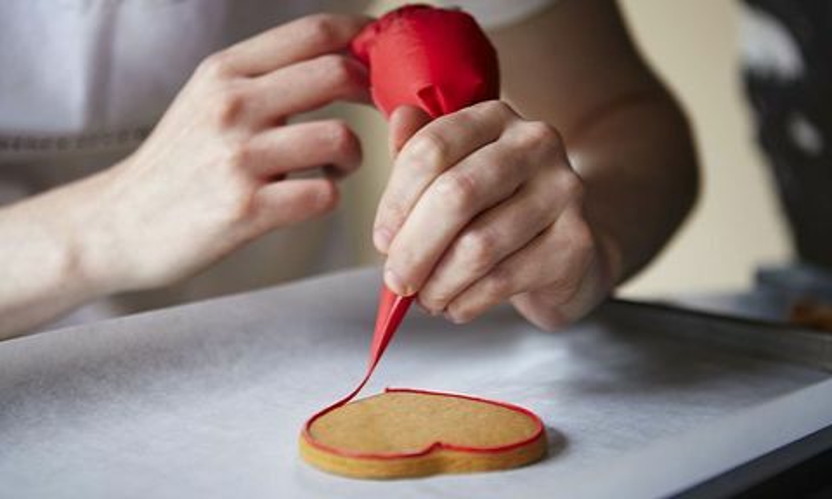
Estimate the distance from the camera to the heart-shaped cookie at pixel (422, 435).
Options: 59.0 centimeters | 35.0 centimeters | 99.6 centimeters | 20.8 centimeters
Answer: 59.0 centimeters
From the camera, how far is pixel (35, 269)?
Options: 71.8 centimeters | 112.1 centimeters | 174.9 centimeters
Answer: 71.8 centimeters
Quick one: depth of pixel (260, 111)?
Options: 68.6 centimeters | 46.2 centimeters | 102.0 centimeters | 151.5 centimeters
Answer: 68.6 centimeters
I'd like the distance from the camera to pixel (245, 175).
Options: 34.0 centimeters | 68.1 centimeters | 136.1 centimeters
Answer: 68.1 centimeters
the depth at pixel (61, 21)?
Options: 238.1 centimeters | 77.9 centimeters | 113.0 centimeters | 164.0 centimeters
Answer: 77.9 centimeters
